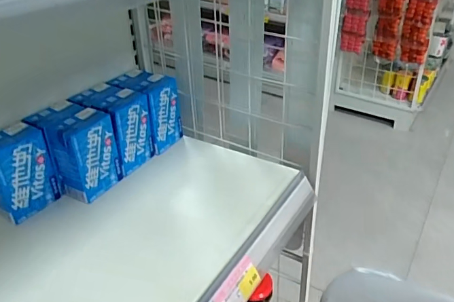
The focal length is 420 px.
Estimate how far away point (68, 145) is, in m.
0.517
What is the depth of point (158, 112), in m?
0.617
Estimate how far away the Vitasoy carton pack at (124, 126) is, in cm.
60.6
